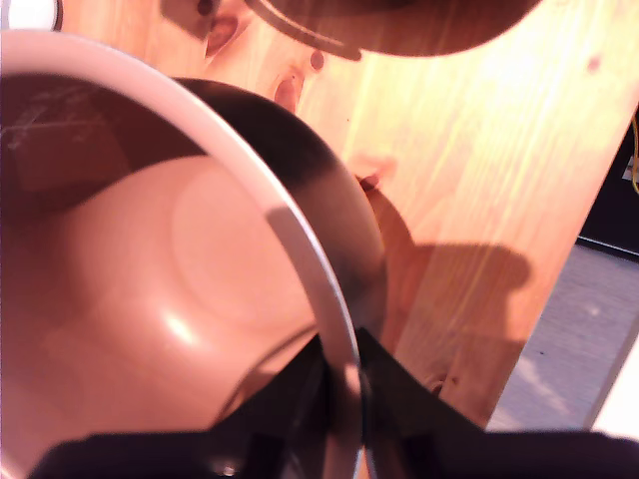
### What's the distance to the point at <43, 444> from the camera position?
16.3 cm

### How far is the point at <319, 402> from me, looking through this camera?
10.3 cm

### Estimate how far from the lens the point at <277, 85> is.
36.3 cm

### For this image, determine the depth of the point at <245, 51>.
36.6 cm

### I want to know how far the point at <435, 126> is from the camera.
33.2 cm

